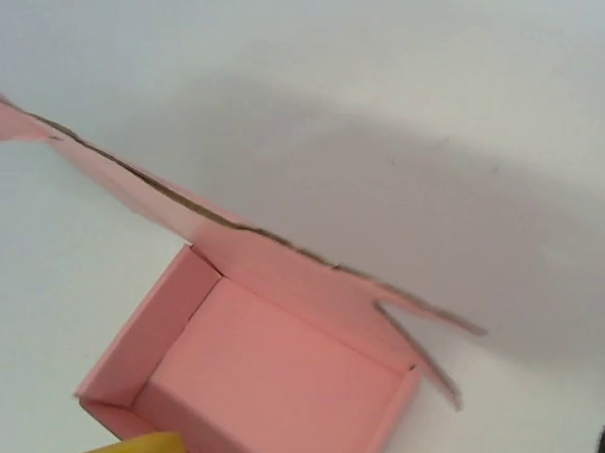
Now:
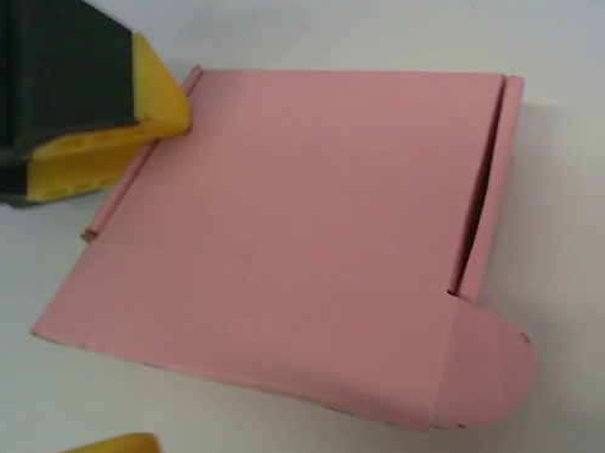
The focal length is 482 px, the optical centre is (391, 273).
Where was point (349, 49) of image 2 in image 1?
[273, 200]
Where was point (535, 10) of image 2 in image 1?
[430, 178]
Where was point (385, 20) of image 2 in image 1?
[306, 170]
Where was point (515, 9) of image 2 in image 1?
[414, 174]
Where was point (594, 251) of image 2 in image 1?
[433, 430]
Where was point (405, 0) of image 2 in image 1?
[325, 149]
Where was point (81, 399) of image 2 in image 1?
out of view
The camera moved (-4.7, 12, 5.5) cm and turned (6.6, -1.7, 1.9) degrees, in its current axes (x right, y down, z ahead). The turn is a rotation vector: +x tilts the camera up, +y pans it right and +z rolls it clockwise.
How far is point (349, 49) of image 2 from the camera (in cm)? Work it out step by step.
Same point in image 1: (273, 200)
Lens distortion: small
With the camera's turn undone = (273, 200) rotated by (-6.6, 1.7, -1.9) degrees = (288, 260)
Parallax in y = 260 - 49 = 211 px
Pixels from centre = 260 - 273 = -13 px
Depth = (focal length * move down - pixels from centre * move ahead) / parallax = (482 * 12 - (-13) * 5.5) / 211 = (5784 - (-71.5)) / 211 = 5855.5 / 211 = 27.8 cm
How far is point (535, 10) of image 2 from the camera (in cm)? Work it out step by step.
Same point in image 1: (430, 178)
Lens distortion: small
With the camera's turn undone = (430, 178) rotated by (-6.6, 1.7, -1.9) degrees = (441, 233)
Parallax in y = 233 - 10 = 223 px
Pixels from centre = 233 - 273 = -40 px
Depth = (focal length * move down - pixels from centre * move ahead) / parallax = (482 * 12 - (-40) * 5.5) / 223 = (5784 - (-220)) / 223 = 6004 / 223 = 26.9 cm
